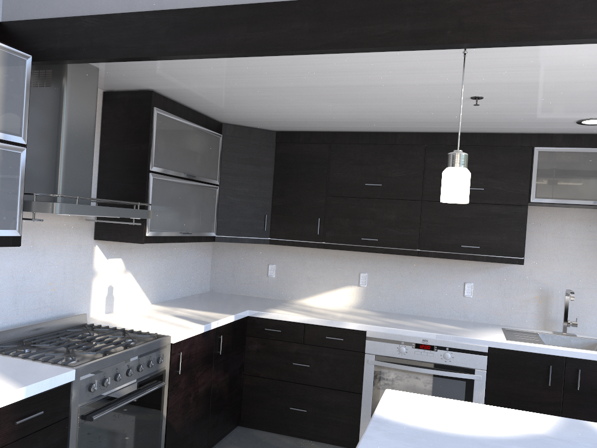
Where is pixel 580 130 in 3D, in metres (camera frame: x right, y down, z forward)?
(1.86, -0.66, 3.40)

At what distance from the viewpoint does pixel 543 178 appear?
3535mm

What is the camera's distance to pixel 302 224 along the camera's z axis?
4.07 meters

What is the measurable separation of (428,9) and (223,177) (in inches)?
94.6

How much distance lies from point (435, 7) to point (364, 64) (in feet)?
1.83

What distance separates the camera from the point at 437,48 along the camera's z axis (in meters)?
1.83

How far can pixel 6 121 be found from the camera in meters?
2.11

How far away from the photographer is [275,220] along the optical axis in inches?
163

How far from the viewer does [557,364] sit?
3199 millimetres

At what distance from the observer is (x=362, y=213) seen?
392cm

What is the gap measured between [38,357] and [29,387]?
37 centimetres

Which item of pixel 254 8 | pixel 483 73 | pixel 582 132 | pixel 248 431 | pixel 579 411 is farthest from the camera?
pixel 248 431

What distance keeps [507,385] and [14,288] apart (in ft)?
9.63

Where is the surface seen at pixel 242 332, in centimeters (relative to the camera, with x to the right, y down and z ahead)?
(-41, 74, 377)

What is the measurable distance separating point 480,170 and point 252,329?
2.01 meters

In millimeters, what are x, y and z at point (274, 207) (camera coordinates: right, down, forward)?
(-194, -192, 4139)

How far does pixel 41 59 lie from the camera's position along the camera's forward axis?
7.66 feet

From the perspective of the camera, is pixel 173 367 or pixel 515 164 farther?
pixel 515 164

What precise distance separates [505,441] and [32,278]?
239 cm

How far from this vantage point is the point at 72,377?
2113mm

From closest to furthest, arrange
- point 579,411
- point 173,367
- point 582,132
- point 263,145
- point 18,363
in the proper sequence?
point 18,363 < point 173,367 < point 579,411 < point 582,132 < point 263,145

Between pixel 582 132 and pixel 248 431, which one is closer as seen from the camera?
pixel 582 132

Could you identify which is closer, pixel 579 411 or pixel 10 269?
pixel 10 269
